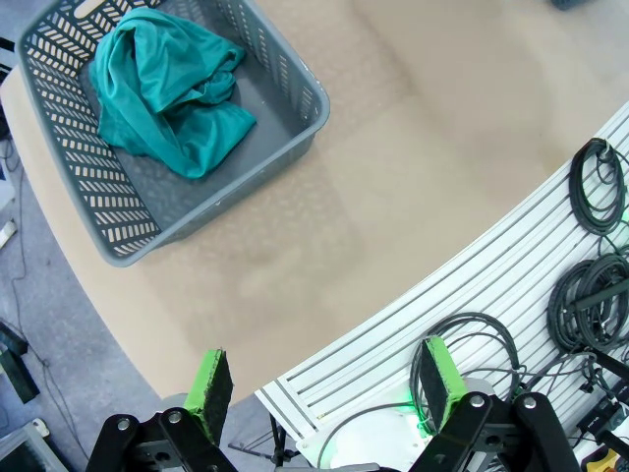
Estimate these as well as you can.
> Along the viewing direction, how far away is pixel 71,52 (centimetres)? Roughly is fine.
Roughly 33 centimetres from the viewpoint.
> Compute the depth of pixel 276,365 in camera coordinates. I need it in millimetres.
That's 396 millimetres.
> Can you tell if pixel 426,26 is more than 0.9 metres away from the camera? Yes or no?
no
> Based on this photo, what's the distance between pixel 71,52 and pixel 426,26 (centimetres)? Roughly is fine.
The distance is about 45 centimetres.
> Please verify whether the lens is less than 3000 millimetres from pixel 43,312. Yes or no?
yes
